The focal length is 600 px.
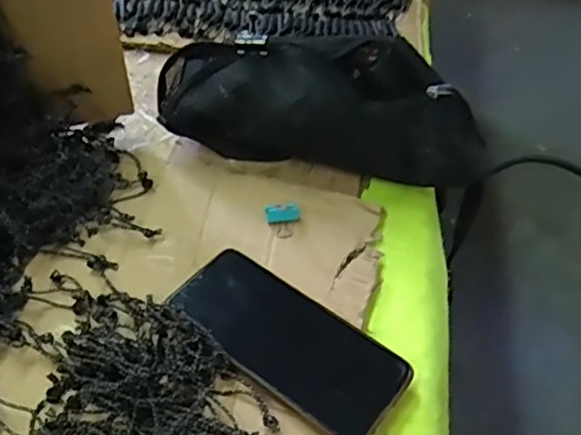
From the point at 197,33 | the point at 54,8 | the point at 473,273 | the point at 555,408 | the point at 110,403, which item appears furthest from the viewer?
the point at 473,273

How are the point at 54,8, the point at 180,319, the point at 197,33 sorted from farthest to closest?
the point at 197,33, the point at 54,8, the point at 180,319

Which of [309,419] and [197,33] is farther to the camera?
[197,33]

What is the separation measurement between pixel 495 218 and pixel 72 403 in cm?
136.1

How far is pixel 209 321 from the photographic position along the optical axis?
399 millimetres

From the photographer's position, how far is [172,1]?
711 mm

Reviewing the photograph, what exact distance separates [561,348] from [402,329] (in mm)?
1096

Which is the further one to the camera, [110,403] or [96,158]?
[96,158]

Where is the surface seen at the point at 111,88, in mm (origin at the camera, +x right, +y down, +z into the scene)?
(-157, -111, 517)

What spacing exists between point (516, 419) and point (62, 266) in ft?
3.536

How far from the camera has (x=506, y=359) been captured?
1332 mm

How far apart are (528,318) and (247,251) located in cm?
113.9

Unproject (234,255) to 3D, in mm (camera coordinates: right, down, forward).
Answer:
(-42, 28, 438)

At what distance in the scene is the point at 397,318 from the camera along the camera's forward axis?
43.9cm

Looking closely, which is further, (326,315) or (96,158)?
(96,158)

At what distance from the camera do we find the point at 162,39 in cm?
65.5

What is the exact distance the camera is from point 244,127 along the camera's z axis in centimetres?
50.9

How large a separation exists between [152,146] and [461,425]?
3.036 ft

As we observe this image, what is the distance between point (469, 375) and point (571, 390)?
22.2cm

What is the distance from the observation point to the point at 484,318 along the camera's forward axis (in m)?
1.385

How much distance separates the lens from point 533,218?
1564 millimetres

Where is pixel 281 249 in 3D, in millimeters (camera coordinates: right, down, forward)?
(-8, 26, 466)

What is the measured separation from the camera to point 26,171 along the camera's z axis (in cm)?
44.8
